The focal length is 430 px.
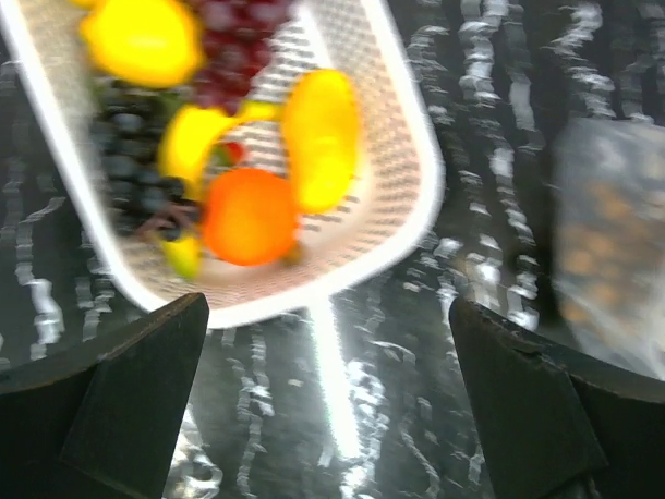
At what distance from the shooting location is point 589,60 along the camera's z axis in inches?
17.51

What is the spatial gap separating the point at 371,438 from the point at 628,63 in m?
0.474

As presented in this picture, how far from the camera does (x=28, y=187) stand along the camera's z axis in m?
0.343

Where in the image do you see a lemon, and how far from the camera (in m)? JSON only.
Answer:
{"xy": [141, 36], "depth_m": 0.301}

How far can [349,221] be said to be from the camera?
38.3 cm

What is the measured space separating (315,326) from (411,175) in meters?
0.155

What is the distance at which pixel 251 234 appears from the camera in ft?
0.979

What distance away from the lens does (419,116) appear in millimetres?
315

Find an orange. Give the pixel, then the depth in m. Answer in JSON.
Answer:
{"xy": [250, 216], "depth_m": 0.296}

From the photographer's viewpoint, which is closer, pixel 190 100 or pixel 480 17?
pixel 190 100

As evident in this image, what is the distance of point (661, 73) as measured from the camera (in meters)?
0.461

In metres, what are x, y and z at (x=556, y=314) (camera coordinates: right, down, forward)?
(0.226, 0.065, 0.424)

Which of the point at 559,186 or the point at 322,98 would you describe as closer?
the point at 322,98

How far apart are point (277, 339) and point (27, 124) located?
0.892ft

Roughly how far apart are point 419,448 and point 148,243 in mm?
298

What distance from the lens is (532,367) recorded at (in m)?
0.089

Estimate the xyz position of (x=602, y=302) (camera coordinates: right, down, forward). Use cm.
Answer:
(25.5, 5.0, 39.7)

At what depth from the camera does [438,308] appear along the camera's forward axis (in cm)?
40.1

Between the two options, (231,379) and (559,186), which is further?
(559,186)
